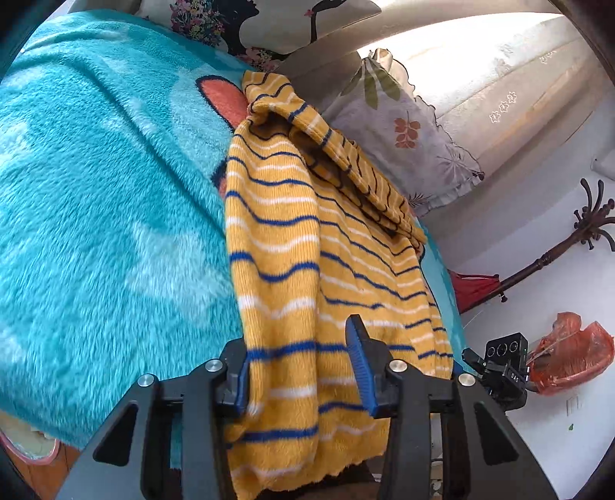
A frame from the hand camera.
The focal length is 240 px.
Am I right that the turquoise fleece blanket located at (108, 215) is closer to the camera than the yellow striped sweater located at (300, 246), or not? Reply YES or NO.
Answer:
YES.
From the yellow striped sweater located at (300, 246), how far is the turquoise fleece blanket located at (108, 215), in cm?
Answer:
10.9 centimeters.
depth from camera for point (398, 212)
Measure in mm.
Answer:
349 millimeters.
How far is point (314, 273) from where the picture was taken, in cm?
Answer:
12.5 centimeters.
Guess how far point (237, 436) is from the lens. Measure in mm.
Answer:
68 millimeters.
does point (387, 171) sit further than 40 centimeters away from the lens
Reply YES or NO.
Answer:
YES.
